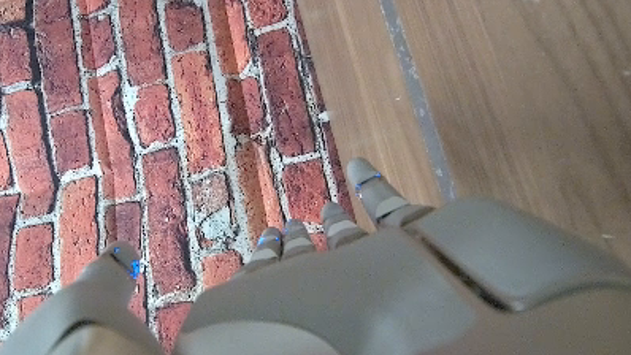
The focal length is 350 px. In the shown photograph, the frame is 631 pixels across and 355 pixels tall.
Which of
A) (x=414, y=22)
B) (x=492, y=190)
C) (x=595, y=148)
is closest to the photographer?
(x=595, y=148)

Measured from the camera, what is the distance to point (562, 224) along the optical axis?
16.3 centimetres

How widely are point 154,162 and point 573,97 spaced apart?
18.70 inches

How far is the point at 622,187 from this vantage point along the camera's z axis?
136 millimetres

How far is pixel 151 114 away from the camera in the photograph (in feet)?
1.624

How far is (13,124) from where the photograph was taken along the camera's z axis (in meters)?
0.468

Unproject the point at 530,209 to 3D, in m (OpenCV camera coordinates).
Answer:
(0.091, 0.013, 0.178)

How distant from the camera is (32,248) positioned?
0.446m

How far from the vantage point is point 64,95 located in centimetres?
48.2

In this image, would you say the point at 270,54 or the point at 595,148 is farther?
the point at 270,54

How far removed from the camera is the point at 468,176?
8.55 inches

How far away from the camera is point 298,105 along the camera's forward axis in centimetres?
52.1

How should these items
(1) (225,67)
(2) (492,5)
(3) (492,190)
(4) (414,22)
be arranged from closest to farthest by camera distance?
(2) (492,5), (3) (492,190), (4) (414,22), (1) (225,67)

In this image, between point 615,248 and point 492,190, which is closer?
point 615,248

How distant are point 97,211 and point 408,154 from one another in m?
0.437

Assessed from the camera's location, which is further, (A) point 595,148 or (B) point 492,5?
(B) point 492,5

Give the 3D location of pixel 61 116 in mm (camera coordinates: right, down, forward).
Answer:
(-394, -87, 479)

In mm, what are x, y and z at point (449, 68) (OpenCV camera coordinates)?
(69, -54, 208)

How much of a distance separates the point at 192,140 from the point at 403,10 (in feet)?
1.148

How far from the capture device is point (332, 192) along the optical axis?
50.3 cm

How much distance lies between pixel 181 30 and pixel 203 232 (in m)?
0.293

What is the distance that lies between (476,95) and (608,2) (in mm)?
70

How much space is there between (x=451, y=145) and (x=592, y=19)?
10.1 cm
